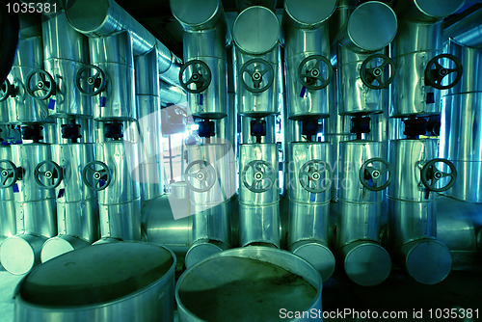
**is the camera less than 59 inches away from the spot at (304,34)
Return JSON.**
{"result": false}

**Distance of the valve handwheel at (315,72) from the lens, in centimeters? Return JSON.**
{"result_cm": 242.6}

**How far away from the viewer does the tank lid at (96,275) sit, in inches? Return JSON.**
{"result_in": 59.3}

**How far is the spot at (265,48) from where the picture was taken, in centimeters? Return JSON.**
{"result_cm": 250.5}

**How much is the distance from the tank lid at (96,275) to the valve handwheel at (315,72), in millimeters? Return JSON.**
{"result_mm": 2170}

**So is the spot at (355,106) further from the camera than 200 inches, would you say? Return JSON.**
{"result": false}

